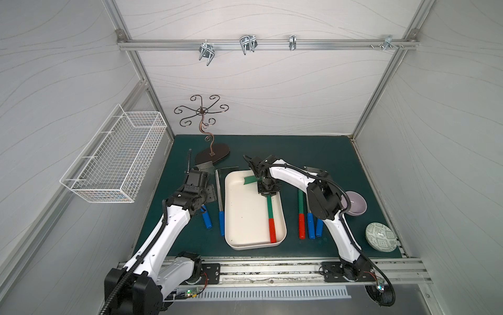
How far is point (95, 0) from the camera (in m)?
0.697
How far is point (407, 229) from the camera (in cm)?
85.6
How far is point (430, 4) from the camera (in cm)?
71.9
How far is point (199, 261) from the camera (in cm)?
67.5
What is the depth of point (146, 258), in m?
0.422
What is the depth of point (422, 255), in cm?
78.1
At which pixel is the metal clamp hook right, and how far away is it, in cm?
(388, 42), 78.0 cm
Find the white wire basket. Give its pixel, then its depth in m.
(113, 167), 0.696 m
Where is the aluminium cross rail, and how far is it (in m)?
(123, 45), 0.786 m
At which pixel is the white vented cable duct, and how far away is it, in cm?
(344, 293), 71.9 cm
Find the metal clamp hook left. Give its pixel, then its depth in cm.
(207, 50), 77.9 cm
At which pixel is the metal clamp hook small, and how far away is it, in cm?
(292, 43), 79.5 cm
